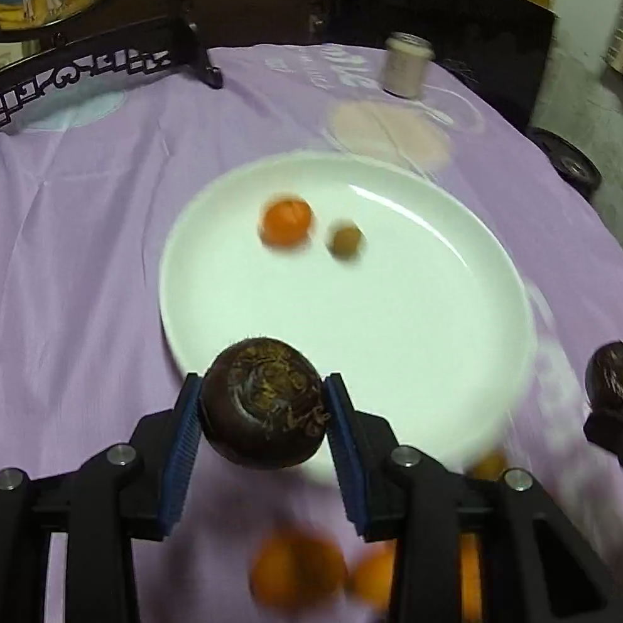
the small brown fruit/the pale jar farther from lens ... The pale jar.
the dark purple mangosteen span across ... 0.035 m.
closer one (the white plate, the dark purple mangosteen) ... The dark purple mangosteen.
